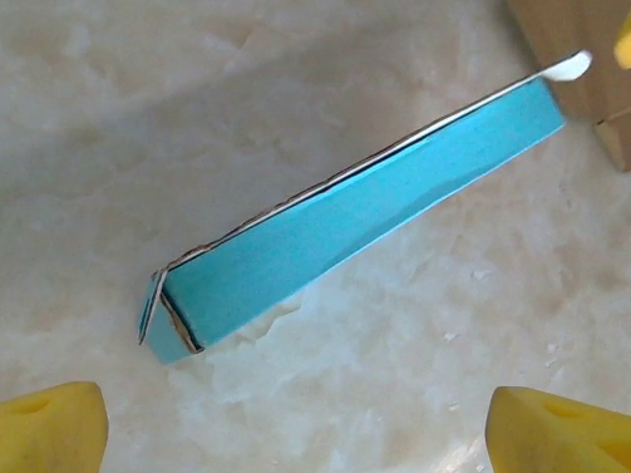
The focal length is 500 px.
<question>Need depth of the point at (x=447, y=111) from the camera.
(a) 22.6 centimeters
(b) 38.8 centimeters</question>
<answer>b</answer>
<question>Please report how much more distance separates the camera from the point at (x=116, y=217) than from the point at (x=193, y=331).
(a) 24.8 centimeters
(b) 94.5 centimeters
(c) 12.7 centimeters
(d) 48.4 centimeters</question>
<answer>c</answer>
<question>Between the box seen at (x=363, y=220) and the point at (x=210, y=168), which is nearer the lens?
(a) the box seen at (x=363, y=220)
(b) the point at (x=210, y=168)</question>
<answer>a</answer>
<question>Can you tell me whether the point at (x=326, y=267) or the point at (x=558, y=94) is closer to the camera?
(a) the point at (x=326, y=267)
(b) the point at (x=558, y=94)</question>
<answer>a</answer>
